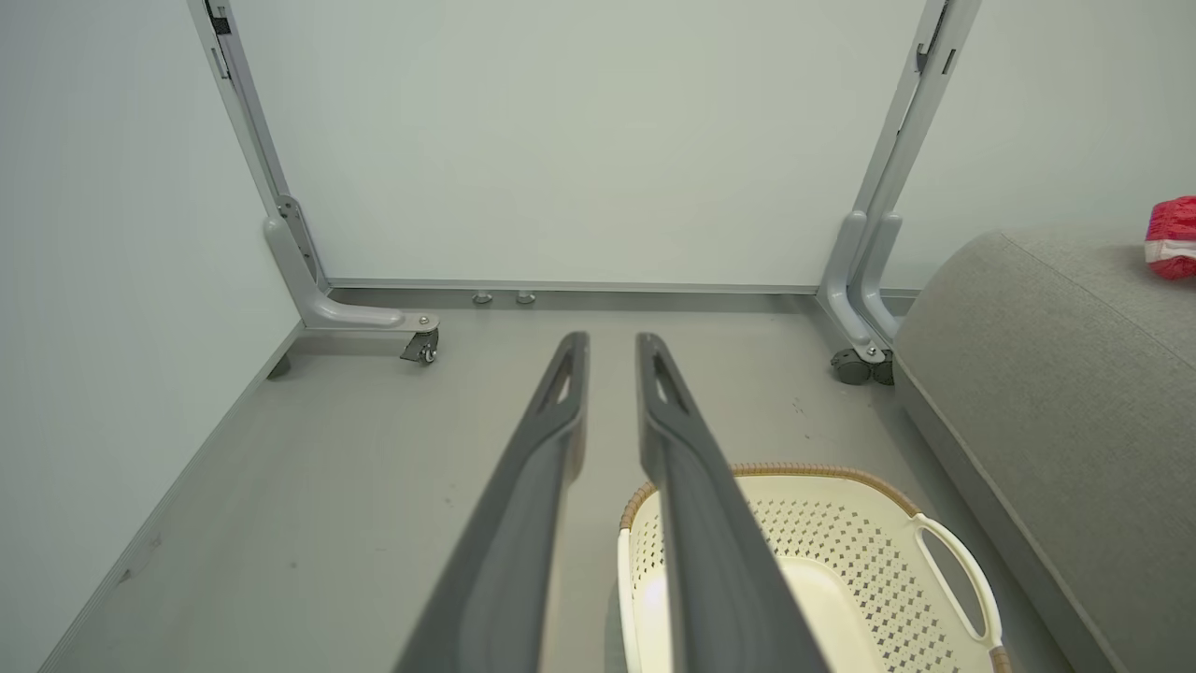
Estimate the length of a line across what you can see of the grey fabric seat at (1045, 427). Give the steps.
Physical size: about 43.1 cm
Endpoints: (1045, 228), (1045, 621)
Size in pixels = 621 - 228 = 393 px
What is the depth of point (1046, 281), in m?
0.48
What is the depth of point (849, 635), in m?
0.47
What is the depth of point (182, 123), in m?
0.48
